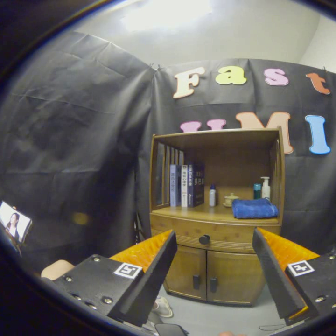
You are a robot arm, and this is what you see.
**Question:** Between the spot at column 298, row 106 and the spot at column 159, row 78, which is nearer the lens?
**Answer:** the spot at column 298, row 106

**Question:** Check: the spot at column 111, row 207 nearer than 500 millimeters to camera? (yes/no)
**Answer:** no

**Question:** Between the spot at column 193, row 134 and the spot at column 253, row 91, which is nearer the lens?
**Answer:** the spot at column 193, row 134

